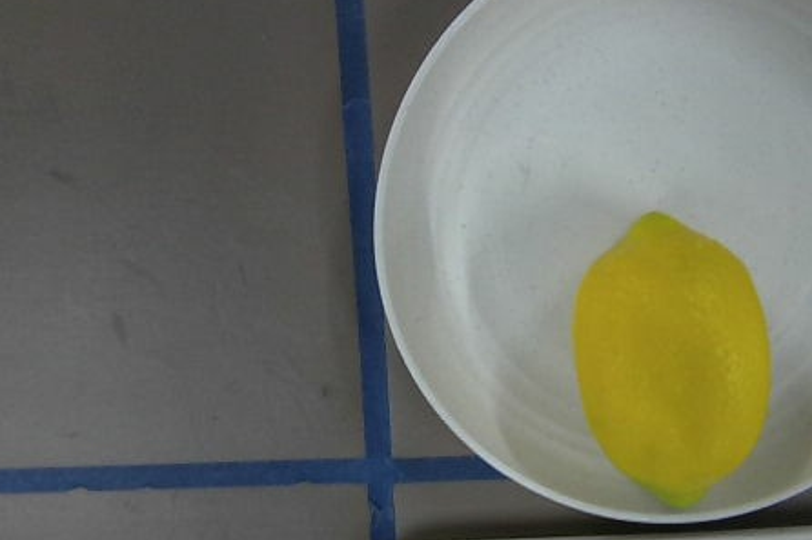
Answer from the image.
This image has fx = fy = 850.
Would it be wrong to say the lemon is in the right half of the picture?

no

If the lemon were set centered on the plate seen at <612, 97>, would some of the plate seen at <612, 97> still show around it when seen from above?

yes

